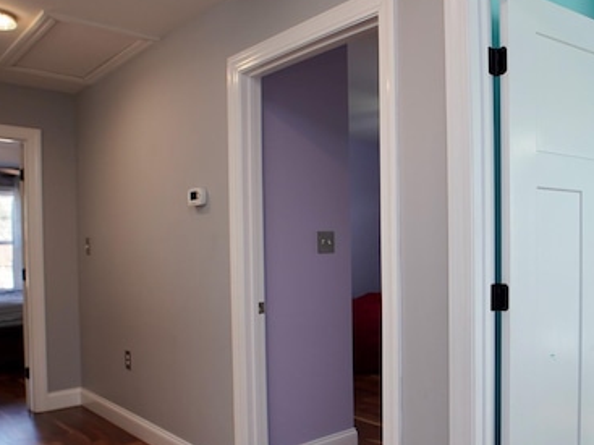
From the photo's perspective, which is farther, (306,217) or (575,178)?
(306,217)

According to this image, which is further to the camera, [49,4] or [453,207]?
[49,4]

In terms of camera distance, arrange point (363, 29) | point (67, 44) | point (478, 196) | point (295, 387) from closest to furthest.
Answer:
point (478, 196)
point (363, 29)
point (295, 387)
point (67, 44)

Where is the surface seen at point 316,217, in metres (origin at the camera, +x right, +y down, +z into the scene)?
(0.12, -0.02, 3.21)

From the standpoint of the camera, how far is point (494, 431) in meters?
1.72

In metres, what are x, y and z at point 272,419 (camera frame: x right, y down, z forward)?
(-0.12, 1.07, 2.95)

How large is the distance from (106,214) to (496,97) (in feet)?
10.6

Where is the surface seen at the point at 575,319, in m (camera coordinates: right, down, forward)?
(1.01, 0.35, 1.86)

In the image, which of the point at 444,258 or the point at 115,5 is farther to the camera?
the point at 115,5

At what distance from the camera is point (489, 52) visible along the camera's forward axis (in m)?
1.76

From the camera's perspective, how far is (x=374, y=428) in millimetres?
3665

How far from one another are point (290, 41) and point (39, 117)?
2.96 meters

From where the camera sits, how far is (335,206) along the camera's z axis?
3.33 m

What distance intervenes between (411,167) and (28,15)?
7.96 ft

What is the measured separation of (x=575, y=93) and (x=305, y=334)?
1891 mm

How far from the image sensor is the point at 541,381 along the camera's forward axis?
1768mm

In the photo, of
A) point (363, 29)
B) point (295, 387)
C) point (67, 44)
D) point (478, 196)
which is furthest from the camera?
point (67, 44)

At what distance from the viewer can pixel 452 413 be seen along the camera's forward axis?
172 centimetres

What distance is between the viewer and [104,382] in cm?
434

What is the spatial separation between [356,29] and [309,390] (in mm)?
1957

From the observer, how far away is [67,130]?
479 cm

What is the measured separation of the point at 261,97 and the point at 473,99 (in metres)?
1.43

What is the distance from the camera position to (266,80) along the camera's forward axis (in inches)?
120
